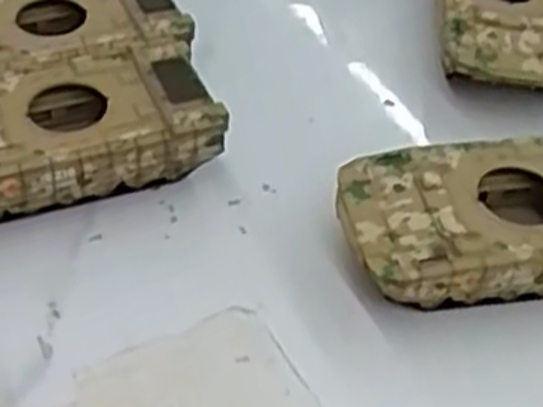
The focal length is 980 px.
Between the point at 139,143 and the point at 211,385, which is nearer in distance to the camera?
the point at 211,385

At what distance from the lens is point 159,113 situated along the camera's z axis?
1.002 ft

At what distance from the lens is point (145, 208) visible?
0.310 meters

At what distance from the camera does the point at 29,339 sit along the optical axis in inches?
10.67

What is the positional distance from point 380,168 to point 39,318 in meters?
0.110

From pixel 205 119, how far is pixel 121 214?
40 mm

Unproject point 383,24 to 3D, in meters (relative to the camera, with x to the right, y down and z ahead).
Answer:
(0.086, -0.137, 0.754)

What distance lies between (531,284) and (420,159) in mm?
49

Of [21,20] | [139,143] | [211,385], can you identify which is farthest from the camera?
[21,20]

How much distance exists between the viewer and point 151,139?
0.980 feet

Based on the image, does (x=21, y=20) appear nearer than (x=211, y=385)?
No

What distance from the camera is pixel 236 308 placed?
0.938 ft

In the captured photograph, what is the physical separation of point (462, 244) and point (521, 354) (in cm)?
3.6

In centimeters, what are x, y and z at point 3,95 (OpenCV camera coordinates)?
(-8.5, -3.4, 30.8)

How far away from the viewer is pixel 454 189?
0.292 metres

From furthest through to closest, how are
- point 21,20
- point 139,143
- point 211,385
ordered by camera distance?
1. point 21,20
2. point 139,143
3. point 211,385

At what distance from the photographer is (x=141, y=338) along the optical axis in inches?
10.91

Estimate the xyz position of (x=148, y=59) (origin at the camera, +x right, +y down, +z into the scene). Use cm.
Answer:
(-4.1, -4.8, 32.4)

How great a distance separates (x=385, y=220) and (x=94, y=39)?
0.121 meters

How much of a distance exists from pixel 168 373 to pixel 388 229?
7.3 centimetres

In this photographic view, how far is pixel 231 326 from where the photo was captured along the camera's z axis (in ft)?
0.924

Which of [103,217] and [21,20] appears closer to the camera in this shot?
[103,217]

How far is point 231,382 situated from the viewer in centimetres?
26.7
